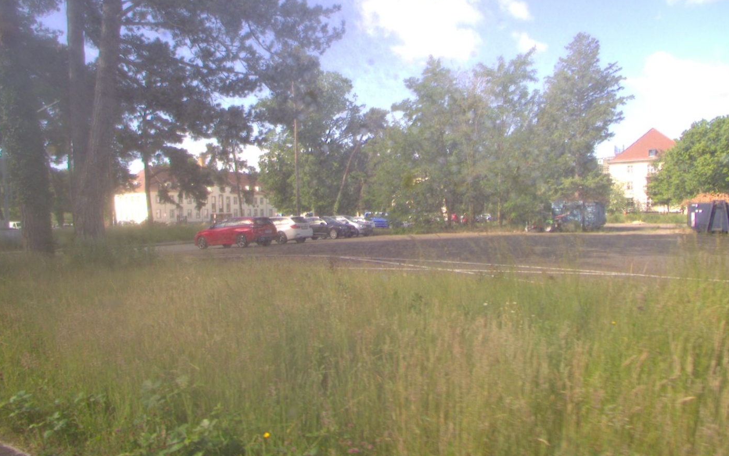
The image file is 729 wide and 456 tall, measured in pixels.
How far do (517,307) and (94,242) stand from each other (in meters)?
9.90

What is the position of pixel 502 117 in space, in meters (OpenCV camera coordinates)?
(7.74, -5.91, 28.51)

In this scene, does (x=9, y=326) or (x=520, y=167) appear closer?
(x=9, y=326)

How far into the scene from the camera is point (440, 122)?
31629 millimetres

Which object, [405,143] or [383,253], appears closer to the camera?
[383,253]

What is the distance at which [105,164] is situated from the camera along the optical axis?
14.2m

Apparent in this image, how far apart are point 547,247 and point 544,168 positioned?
1289 cm

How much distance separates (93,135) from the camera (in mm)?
14197

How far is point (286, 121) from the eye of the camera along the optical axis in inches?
767

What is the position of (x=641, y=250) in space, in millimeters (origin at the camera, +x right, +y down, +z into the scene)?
(9060, 706, 16578)

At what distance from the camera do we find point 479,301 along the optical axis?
5892 millimetres

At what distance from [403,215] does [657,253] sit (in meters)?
18.1

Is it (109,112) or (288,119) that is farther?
(288,119)

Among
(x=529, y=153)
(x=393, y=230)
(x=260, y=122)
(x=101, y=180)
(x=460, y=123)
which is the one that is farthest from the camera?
(x=460, y=123)

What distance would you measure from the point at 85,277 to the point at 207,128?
1212 centimetres

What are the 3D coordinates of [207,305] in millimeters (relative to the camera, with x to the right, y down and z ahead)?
(-1482, 704, 4830)

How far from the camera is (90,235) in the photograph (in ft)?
37.7

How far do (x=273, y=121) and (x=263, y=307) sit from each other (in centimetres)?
1466

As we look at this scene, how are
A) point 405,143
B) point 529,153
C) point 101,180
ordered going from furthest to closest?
point 405,143 → point 529,153 → point 101,180

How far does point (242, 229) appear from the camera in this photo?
941 inches

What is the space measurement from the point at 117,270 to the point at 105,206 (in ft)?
15.1

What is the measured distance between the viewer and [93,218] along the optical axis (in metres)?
14.0

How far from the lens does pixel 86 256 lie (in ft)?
36.4
